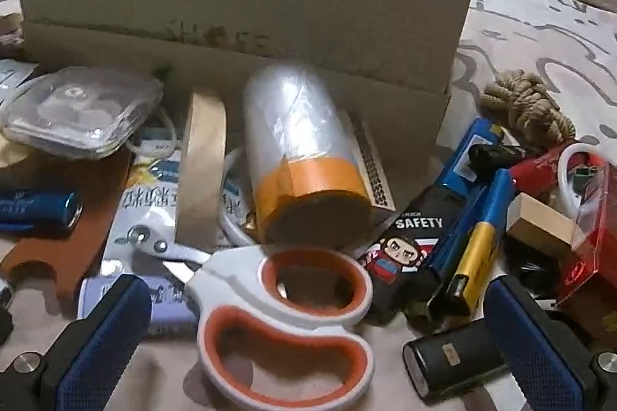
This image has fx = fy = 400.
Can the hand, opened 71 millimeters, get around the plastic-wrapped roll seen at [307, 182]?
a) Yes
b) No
a) Yes
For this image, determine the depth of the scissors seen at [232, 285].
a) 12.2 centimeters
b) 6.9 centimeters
a) 12.2 centimeters
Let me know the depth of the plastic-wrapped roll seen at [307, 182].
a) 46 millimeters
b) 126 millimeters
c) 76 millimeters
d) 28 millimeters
b) 126 millimeters
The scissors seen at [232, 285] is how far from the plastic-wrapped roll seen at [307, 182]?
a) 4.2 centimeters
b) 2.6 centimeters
a) 4.2 centimeters
